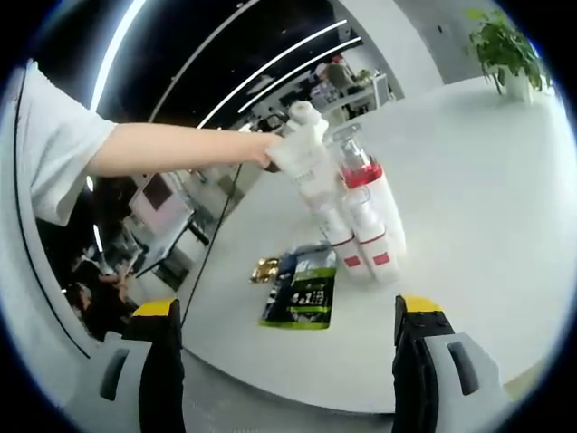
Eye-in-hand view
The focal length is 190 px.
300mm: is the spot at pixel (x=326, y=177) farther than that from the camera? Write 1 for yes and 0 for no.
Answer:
0
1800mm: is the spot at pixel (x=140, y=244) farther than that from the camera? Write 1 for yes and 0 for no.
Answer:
0
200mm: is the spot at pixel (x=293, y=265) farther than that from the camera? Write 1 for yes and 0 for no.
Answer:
1
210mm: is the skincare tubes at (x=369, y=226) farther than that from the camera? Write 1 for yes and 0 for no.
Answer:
0
